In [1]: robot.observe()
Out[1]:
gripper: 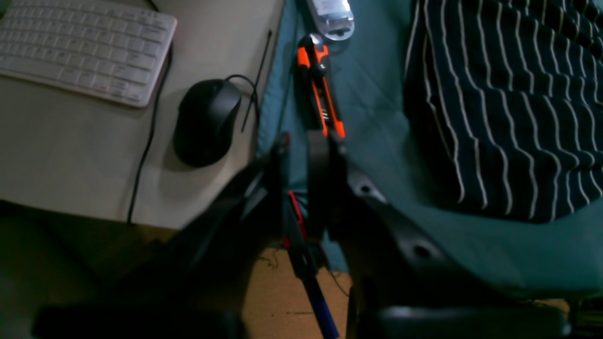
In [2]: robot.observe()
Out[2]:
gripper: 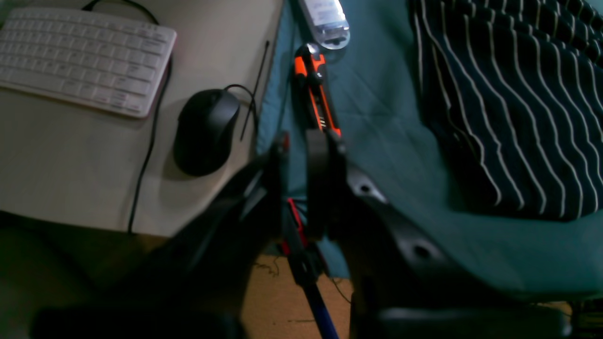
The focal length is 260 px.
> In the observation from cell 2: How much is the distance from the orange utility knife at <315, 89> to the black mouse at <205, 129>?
0.137 m.
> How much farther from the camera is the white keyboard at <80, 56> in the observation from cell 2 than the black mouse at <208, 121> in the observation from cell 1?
0.045 m.
